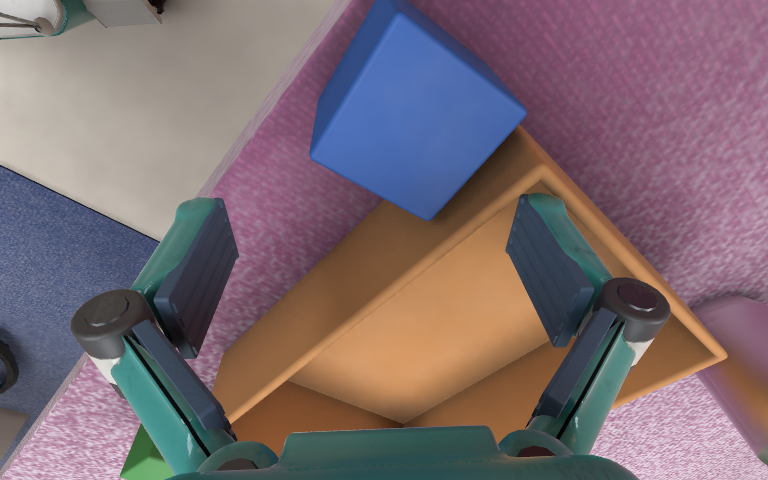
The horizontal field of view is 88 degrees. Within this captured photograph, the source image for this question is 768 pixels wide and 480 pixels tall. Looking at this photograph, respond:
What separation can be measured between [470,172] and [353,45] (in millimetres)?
61

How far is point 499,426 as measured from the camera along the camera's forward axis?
0.271 meters

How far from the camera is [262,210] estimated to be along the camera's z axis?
0.644 ft

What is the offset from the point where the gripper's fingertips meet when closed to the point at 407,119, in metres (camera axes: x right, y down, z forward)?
(0.010, -0.031, -0.017)

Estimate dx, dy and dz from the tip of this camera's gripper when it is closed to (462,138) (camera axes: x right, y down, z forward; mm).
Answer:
(28, -26, -12)

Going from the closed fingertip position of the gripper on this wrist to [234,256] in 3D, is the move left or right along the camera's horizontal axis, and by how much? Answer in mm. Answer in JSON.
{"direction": "left", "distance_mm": 47}

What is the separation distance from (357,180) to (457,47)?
5.3 centimetres

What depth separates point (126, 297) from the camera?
9.1 cm

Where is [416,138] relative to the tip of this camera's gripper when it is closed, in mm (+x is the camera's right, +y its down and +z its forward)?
(13, -26, -13)

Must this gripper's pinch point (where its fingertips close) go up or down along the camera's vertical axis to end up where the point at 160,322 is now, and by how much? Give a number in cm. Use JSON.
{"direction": "down", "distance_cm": 2.6}

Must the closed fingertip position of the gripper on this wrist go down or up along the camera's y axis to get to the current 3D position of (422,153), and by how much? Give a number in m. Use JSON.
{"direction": "up", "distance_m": 0.022}

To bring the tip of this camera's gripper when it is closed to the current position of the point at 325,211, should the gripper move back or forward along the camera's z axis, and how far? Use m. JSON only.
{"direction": "forward", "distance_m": 0.063}

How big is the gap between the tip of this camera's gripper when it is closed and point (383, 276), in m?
0.030

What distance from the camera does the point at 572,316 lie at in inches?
4.06

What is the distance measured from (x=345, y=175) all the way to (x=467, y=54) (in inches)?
2.24

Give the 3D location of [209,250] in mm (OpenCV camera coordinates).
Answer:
(-51, 3, 116)

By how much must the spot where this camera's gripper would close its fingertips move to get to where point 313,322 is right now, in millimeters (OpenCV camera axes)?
(-30, 44, 50)

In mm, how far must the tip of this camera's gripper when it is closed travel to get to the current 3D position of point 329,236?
78

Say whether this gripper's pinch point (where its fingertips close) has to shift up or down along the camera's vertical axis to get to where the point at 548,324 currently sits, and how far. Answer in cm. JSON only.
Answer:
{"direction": "down", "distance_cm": 2.9}

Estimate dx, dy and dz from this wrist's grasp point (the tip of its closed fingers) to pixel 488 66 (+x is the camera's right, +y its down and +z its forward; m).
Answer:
(0.043, -0.061, 0.016)
